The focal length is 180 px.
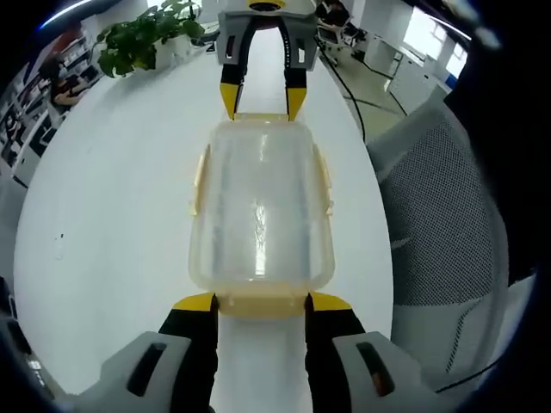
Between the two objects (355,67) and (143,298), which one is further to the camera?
(355,67)

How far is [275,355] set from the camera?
0.154 meters

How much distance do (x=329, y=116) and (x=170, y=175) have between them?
11.79 inches

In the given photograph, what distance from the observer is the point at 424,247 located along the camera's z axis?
7.58 inches

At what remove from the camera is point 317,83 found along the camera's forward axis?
365mm

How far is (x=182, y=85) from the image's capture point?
13.49 inches

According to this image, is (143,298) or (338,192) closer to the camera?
(143,298)

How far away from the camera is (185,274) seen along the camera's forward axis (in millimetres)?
185

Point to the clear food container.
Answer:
[262,206]

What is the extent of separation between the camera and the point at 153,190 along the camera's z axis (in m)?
0.226

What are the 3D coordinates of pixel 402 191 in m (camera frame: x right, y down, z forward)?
(0.221, -0.027, 0.244)

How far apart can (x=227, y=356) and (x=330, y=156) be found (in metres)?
0.307

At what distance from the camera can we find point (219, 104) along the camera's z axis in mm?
305

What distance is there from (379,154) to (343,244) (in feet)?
0.621

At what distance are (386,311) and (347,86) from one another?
8.136 ft

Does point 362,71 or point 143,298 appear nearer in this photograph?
point 143,298

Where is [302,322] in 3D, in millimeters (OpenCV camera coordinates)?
(37, 127, 171)

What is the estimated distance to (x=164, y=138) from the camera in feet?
0.869
